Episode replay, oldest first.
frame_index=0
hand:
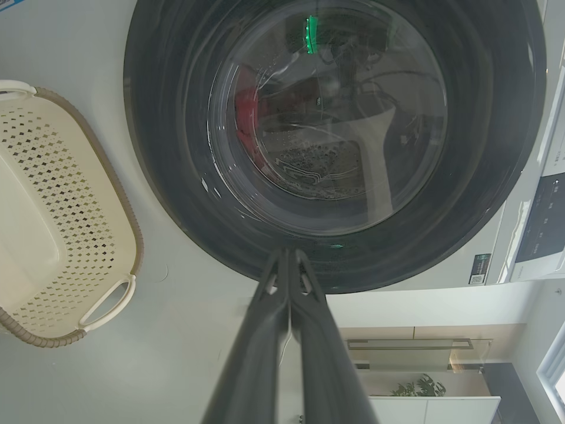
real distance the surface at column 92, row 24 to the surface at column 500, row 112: 44.5 cm
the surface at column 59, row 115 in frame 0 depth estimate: 35.9 cm
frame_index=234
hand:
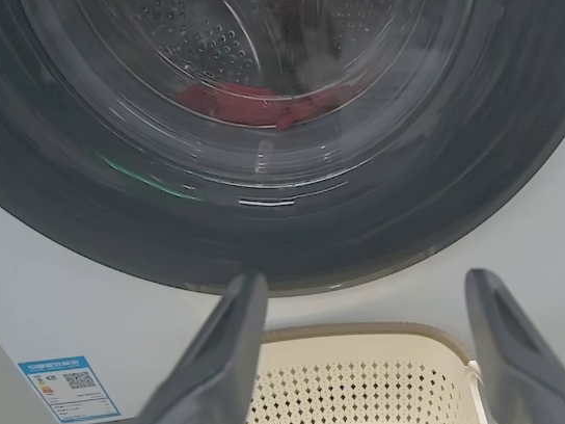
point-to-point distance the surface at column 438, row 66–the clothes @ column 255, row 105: 14.4 cm
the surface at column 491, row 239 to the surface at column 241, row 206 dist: 23.3 cm
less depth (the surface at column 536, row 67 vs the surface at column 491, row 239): The surface at column 536, row 67
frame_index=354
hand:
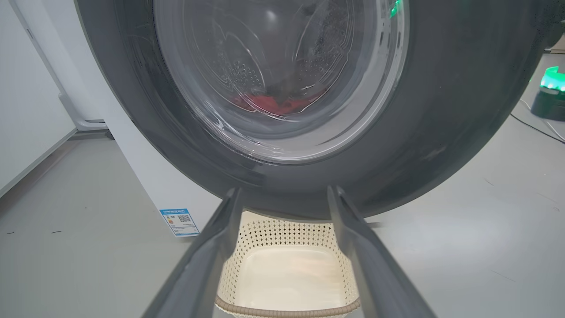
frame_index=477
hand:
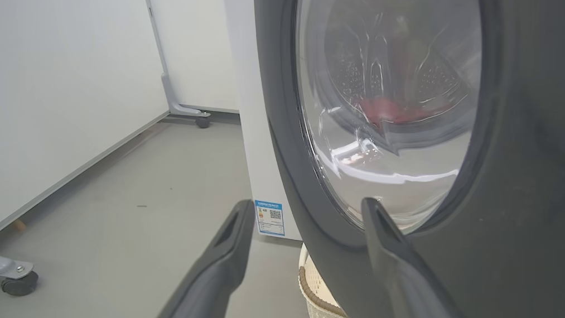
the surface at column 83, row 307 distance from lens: 46.6 cm
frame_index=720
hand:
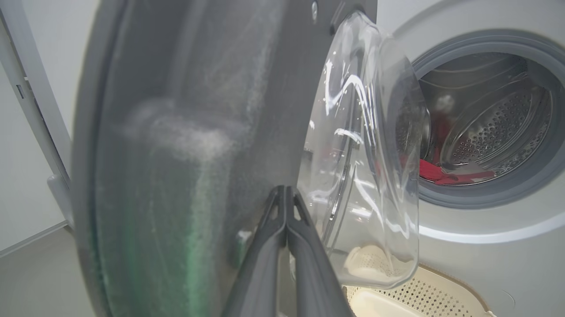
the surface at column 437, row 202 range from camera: 44.9 cm
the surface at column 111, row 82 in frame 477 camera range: 93.8 cm
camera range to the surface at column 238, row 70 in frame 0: 35.3 cm
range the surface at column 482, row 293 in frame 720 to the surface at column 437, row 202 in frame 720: 24.3 cm
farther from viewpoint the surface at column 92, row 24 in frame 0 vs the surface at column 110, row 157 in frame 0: The surface at column 110, row 157 in frame 0
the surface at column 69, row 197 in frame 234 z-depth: 38.3 cm
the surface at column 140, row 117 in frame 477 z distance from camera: 107.1 cm
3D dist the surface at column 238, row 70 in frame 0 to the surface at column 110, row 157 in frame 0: 22.0 cm
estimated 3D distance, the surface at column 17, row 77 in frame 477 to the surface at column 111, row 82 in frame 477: 26.8 cm
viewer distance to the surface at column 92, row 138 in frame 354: 82.7 cm
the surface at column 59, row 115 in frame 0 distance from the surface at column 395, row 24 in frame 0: 41.4 cm
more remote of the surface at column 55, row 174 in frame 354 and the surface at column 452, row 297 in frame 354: The surface at column 55, row 174 in frame 354
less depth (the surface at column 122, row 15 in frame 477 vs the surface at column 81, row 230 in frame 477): The surface at column 81, row 230 in frame 477
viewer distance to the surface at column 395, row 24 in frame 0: 31.1 cm
